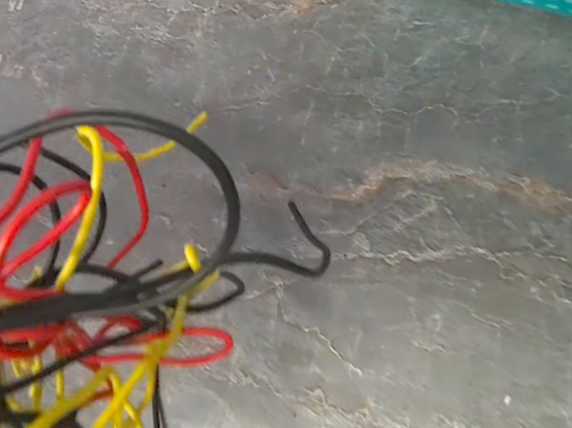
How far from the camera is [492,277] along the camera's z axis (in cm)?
25.9

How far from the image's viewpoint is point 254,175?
32.7 centimetres

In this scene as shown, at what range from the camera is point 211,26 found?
36.5 cm

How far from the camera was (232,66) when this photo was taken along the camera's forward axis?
0.351 m

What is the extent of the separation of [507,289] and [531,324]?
1.6 centimetres

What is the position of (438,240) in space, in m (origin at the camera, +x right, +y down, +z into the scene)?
(0.069, 0.010, 0.273)

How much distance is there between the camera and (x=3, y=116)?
44.7 centimetres

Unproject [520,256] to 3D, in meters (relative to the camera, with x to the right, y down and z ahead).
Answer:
(0.099, 0.016, 0.256)

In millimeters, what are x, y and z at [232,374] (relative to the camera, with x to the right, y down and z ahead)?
(-28, 76, 307)

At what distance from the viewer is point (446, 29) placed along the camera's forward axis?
0.292m

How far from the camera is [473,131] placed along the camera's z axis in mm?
275

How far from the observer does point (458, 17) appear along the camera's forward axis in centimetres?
29.0

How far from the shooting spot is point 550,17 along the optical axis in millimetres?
270

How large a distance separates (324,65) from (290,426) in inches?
6.87
